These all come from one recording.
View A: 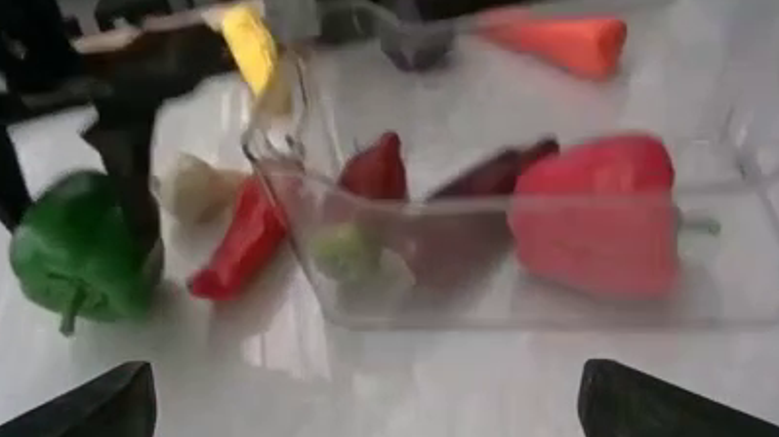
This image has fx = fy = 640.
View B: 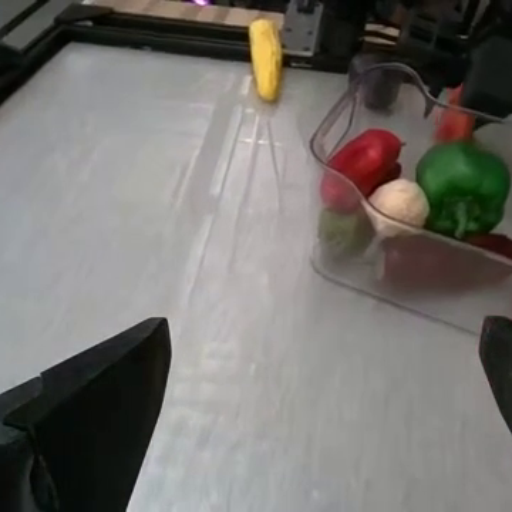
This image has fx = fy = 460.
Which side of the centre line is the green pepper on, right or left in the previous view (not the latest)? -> left
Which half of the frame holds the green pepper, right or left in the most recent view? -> right
